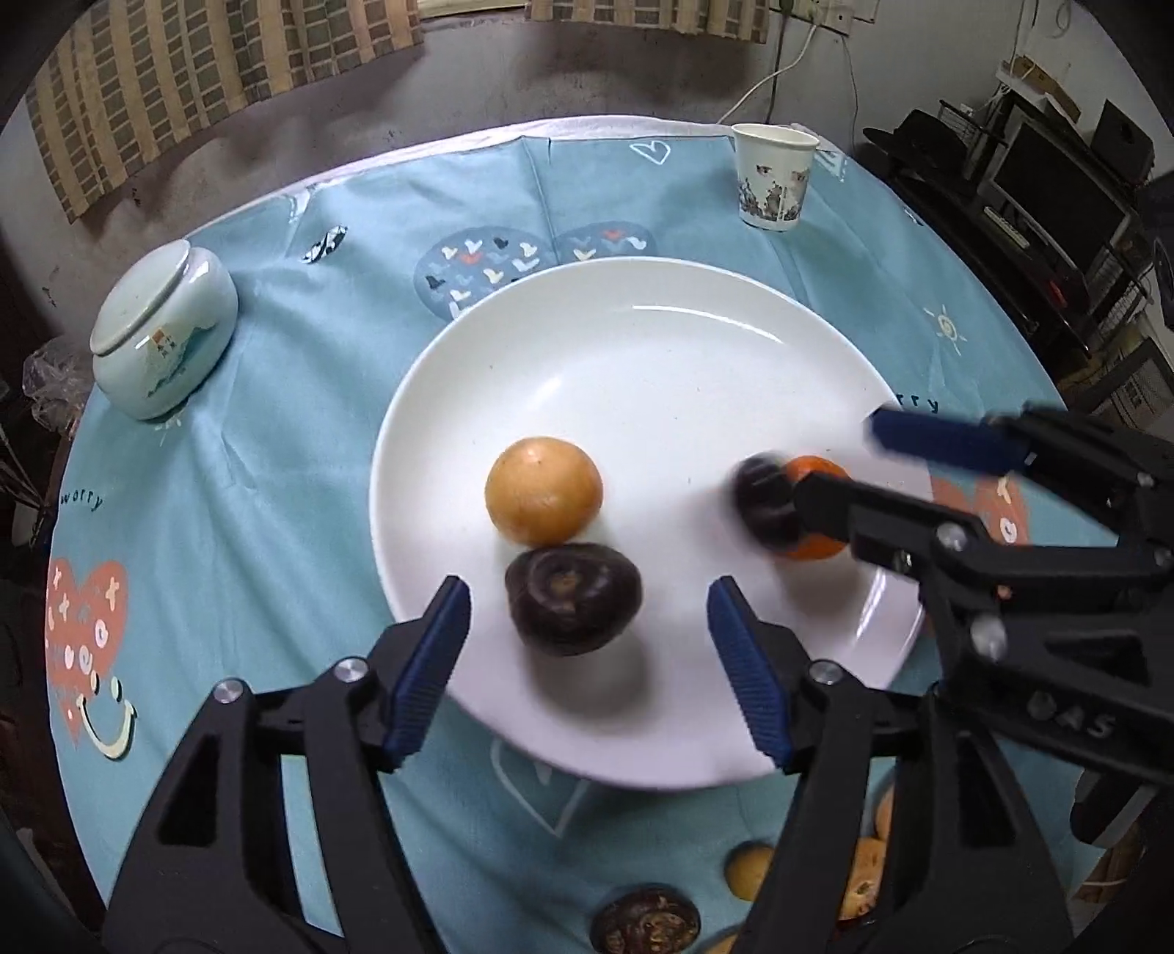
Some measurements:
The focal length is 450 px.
<question>Is it true that the paper cup is closer to the camera than the wrinkled dark fruit located at x=572, y=594?
A: no
B: yes</question>
<answer>A</answer>
<question>When swapping the paper cup and the wrinkled dark fruit located at x=572, y=594, which object travels toward the left of the frame: the wrinkled dark fruit located at x=572, y=594 or the paper cup?
A: the paper cup
B: the wrinkled dark fruit</question>
<answer>A</answer>
<question>If the camera faces along -z, as in OpenGL, which would have the larger z coordinate, the paper cup or the wrinkled dark fruit located at x=572, y=594?
A: the paper cup
B: the wrinkled dark fruit</question>
<answer>B</answer>
<question>If the robot visits the paper cup first and then the wrinkled dark fruit located at x=572, y=594, which way does it travel between them, right or left?
A: left
B: right</question>
<answer>A</answer>
